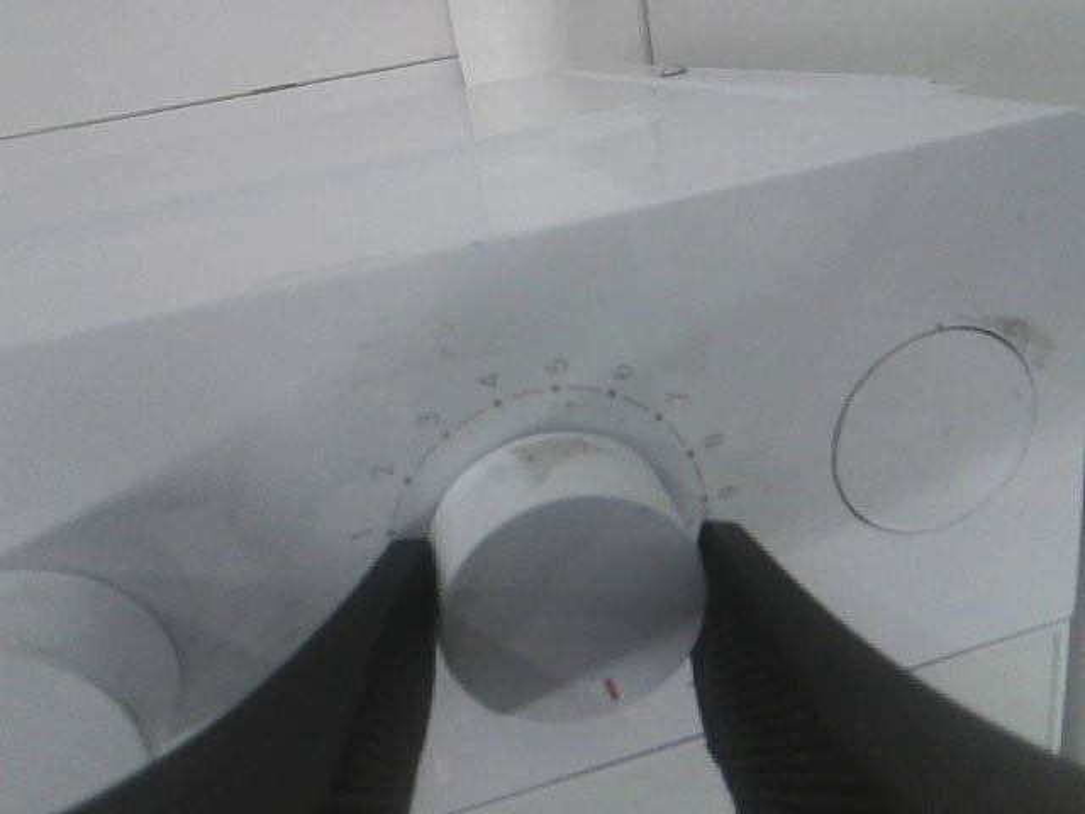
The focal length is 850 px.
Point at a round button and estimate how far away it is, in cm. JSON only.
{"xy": [933, 426], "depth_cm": 13.3}
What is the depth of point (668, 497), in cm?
11.6
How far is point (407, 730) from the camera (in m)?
0.100
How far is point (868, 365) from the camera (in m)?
0.127
